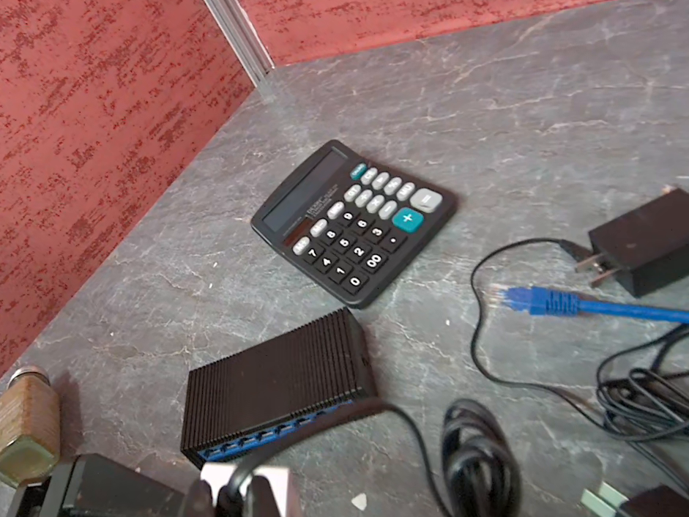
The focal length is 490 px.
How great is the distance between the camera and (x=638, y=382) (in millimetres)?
281

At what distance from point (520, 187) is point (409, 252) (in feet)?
0.306

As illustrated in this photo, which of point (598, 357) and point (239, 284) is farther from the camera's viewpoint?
point (239, 284)

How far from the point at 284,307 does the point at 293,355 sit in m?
0.083

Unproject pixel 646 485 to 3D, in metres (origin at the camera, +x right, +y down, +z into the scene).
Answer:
(0.127, 0.093, 0.266)

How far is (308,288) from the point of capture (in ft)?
1.434

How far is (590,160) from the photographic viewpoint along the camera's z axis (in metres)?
0.402

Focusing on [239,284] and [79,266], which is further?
[79,266]

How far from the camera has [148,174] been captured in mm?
752

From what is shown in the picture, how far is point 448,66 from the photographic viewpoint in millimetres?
572

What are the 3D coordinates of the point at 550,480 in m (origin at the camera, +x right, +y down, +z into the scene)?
(0.093, 0.099, 0.279)

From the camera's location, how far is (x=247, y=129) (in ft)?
2.340

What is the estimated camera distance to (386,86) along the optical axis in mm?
605

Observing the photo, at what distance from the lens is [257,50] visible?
2.777ft

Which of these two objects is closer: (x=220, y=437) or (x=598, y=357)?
(x=598, y=357)

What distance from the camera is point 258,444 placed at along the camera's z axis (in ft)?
1.126

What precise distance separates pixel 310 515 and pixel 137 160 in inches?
23.64

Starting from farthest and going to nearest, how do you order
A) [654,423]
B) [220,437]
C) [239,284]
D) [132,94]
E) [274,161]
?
[132,94], [274,161], [239,284], [220,437], [654,423]

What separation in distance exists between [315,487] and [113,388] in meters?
0.252

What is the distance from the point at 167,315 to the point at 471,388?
1.035 feet

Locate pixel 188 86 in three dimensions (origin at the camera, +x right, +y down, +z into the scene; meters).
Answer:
(-0.263, -0.273, 0.782)

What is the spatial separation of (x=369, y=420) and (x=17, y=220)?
566 mm

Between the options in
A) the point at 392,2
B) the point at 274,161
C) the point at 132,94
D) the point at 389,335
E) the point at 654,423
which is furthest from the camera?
the point at 132,94
